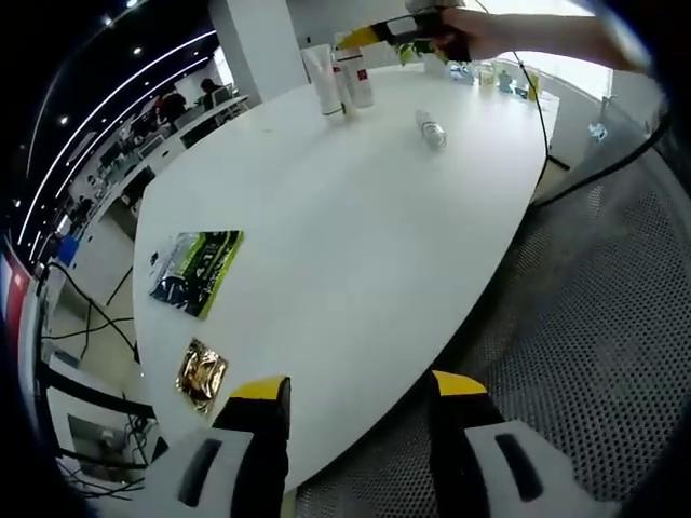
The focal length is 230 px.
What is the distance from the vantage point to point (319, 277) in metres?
0.198

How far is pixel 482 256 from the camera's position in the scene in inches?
7.11

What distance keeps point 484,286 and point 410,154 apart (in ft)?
0.709

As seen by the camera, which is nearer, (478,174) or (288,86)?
(478,174)

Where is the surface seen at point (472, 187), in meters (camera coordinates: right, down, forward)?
(0.138, -0.102, 0.231)

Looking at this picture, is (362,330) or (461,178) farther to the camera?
(461,178)

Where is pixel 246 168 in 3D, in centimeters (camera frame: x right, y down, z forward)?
(-20.4, -19.5, 36.0)

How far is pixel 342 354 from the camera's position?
0.518ft

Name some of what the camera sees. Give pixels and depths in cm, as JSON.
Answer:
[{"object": "green-and-black sachet", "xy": [195, 270], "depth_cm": 23.3}, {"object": "table", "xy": [346, 237], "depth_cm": 21.7}, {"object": "gold foil packet", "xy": [202, 373], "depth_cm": 16.2}]

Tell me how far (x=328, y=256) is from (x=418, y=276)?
3.25 inches

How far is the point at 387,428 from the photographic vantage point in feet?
0.414

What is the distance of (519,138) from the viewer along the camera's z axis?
297mm

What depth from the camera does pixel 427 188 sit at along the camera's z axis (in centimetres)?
24.0

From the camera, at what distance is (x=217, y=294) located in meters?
0.209

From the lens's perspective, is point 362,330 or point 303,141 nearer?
point 362,330

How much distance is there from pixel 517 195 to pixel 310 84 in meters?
1.194

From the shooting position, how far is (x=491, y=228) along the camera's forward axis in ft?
0.639

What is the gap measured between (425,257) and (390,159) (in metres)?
0.173
